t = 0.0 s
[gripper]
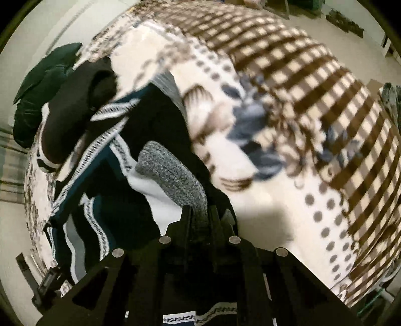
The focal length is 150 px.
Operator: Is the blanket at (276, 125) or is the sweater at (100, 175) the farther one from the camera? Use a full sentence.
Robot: Measured from the camera, the farther of the blanket at (276, 125) and the sweater at (100, 175) is the sweater.
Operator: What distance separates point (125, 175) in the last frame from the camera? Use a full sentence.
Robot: The estimated depth of point (125, 175) in the last frame from the camera is 17.1 centimetres.
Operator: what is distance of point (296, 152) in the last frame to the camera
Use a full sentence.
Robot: Point (296, 152) in the last frame sits 13.1 centimetres from the camera.
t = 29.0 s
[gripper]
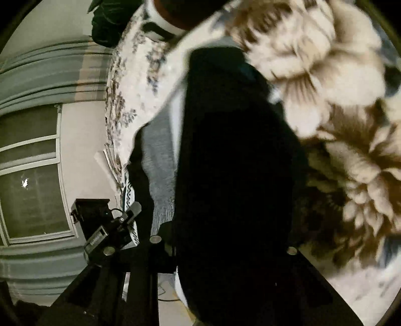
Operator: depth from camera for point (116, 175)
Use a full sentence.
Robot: The estimated depth of point (116, 175) from the camera is 86.5 centimetres.
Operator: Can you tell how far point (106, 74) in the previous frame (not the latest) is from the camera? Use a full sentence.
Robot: Measured from the camera, point (106, 74) in the previous frame (not the latest) is 22.0 centimetres away.
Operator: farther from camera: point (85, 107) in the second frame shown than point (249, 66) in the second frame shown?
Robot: yes
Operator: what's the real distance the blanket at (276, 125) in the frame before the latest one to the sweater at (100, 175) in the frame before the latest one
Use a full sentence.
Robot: Between the blanket at (276, 125) in the frame before the latest one and the sweater at (100, 175) in the frame before the latest one, the distance is 23.9 centimetres.
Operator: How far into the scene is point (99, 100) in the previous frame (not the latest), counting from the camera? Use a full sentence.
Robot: Point (99, 100) in the previous frame (not the latest) has a depth from the camera of 23.4 centimetres.
